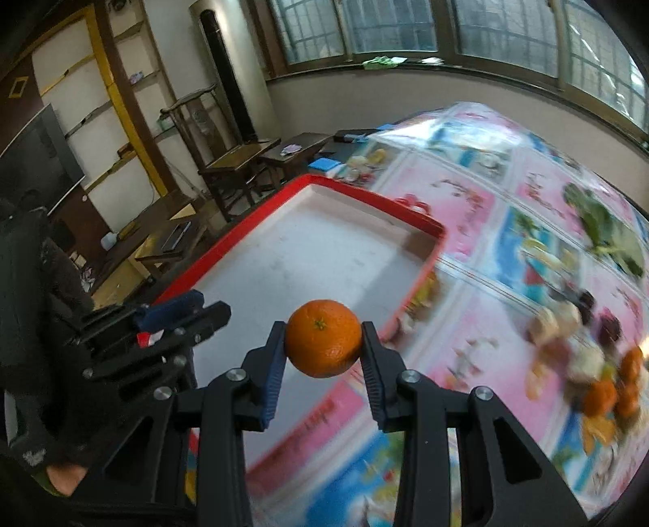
As seen in the frame, should the orange at (323, 339) be carried up or down to reach the red-rimmed white tray at (323, 238)? Up.
If the gripper fingers can only open to 6 cm, is the orange at (323, 339) narrow enough to fit between them? Yes.
In comparison to the red-rimmed white tray at (323, 238), how is the orange at (323, 339) placed relative to the camera: farther or closer? Closer.
